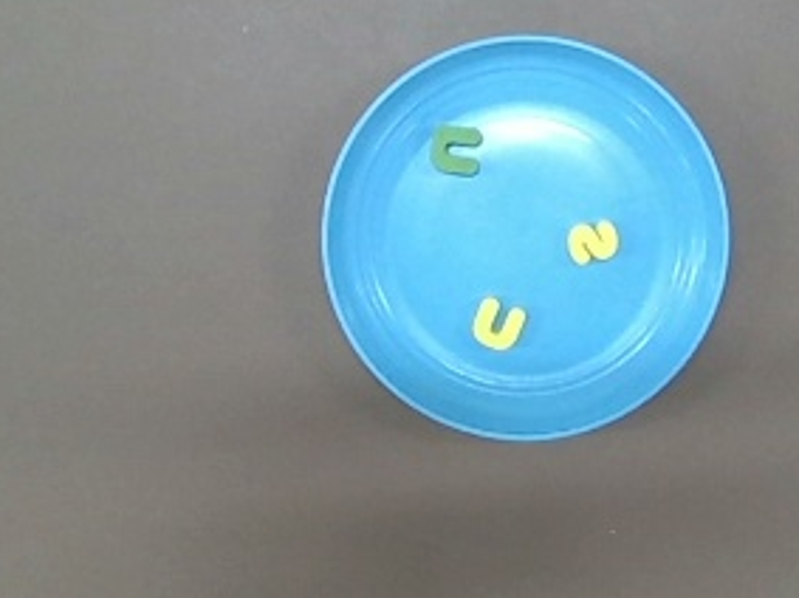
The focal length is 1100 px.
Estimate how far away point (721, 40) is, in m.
0.540
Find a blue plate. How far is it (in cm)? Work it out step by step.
Pixel: (523, 198)
Edges: (323, 238), (727, 238)
Apparent size = 727 - 323 = 404 px
Real size ≈ 19.6 cm
Distance from the camera = focal length * real size / apparent size = 1100 * 19.6 / 404 = 53.4 cm
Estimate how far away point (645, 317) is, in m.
0.552
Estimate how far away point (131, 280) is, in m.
0.558
